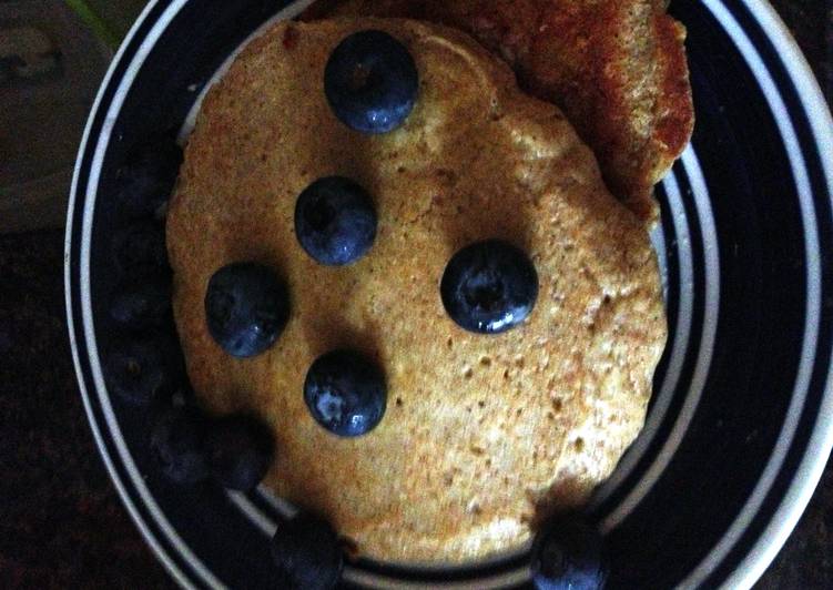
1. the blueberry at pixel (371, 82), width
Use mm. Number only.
16
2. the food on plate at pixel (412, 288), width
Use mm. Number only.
99
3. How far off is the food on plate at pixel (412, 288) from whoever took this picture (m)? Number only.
0.249
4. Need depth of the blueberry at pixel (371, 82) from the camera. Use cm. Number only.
23.2
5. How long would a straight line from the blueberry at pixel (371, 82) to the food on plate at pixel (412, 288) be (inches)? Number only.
1.5
